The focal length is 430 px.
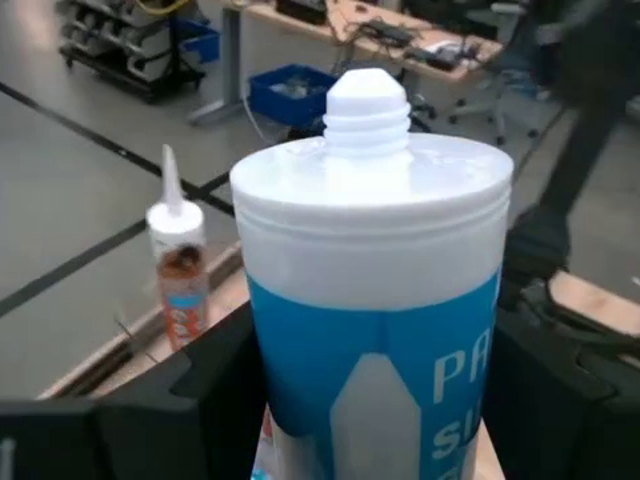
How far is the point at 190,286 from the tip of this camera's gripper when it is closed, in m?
0.36

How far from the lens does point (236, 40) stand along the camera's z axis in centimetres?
282.7

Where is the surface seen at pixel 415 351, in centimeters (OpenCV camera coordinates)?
(1.5, 1.8, 6.9)

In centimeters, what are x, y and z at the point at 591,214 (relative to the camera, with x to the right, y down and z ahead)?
(171.4, -16.4, 266.6)

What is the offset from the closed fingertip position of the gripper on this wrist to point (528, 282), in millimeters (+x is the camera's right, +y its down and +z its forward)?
(290, 41, 506)

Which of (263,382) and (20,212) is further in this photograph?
(20,212)

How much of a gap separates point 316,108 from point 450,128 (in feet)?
3.40

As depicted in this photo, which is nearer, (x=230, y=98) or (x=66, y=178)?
(x=66, y=178)

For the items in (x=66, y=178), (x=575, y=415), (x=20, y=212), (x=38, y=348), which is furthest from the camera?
(x=66, y=178)

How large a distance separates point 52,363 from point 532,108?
3.74m

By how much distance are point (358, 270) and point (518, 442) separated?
0.156 feet

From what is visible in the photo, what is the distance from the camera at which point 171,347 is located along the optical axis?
511mm

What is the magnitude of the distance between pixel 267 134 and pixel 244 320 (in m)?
2.88

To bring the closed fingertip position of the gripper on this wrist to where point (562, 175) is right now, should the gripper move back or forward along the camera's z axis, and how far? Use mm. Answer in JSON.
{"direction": "forward", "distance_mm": 438}

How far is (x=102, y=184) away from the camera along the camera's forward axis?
7.251 ft

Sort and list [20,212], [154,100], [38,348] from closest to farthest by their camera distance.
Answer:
1. [38,348]
2. [20,212]
3. [154,100]

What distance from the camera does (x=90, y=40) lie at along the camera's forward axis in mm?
2988

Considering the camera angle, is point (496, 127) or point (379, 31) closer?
point (379, 31)

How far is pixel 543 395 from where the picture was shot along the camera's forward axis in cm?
7.0

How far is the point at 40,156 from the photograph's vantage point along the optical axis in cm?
232.2

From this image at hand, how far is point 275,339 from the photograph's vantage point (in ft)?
0.25

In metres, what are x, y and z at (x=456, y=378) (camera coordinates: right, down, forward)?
(0.024, 0.024, 0.074)

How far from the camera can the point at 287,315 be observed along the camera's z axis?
0.232ft

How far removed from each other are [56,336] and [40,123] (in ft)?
5.43

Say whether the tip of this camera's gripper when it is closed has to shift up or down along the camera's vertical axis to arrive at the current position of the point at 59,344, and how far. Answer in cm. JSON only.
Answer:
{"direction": "down", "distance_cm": 33.6}

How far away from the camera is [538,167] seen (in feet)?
9.61

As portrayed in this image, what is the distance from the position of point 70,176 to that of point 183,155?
0.60m
